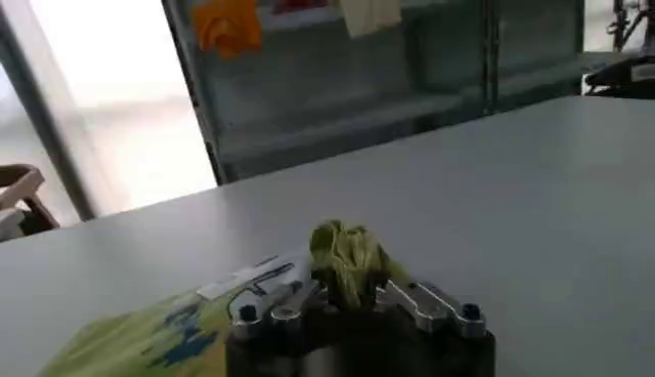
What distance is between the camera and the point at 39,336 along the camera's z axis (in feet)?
0.96

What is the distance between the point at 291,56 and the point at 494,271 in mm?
1324

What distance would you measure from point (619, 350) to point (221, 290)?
0.28 m

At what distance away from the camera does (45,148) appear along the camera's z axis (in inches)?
57.63

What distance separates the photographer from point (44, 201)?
1564 millimetres

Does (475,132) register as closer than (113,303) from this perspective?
No

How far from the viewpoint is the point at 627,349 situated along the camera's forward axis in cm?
19.0

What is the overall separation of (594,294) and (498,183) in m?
0.20

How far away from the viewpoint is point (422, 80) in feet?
5.08

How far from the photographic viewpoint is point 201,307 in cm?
28.1

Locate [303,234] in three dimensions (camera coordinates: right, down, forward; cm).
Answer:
(-2.8, 4.6, 37.8)

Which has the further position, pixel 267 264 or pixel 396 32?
pixel 396 32

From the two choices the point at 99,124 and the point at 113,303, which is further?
the point at 99,124

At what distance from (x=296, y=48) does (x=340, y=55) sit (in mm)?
194

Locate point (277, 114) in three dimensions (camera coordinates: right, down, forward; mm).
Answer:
(-219, -340, 1462)

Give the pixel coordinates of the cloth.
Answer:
(348, 261)

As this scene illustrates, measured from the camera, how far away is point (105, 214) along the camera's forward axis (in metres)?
1.63

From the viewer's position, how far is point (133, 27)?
1.40m
